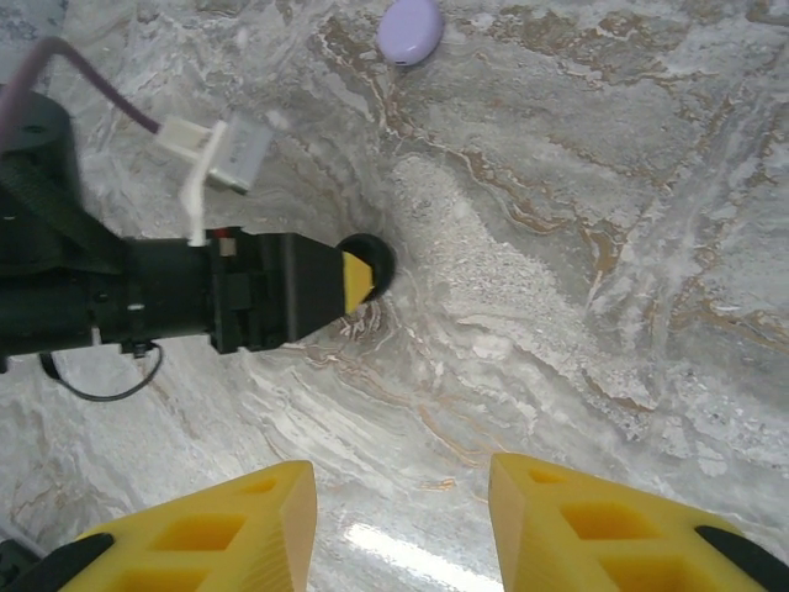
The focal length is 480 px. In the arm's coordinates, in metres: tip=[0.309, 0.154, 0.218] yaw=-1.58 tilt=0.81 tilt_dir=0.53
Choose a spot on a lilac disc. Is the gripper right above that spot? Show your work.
Lilac disc: pixel (412, 24)
Where the gripper would land: (575, 428)
Offset right in the image ≈ -0.077 m
Offset up in the image ≈ 0.278 m
Image right, in the arm's axes = (cos(yaw), sin(yaw)) = (cos(-1.58), sin(-1.58)) = (-0.009, -1.000)
Image up, in the arm's axes = (-sin(yaw), cos(yaw)) = (1.000, -0.009)
Move = offset right × image right + offset up × image up = -0.077 × (-0.009, -1.000) + 0.278 × (1.000, -0.009) = (0.279, 0.074) m
Goal = tip + move = (0.309, 0.154) + (0.279, 0.074) = (0.588, 0.228) m
Distance to move = √(0.279² + 0.074²) = 0.289 m
Lined up (within 0.02 m)? 0.289 ≥ 0.02, so no
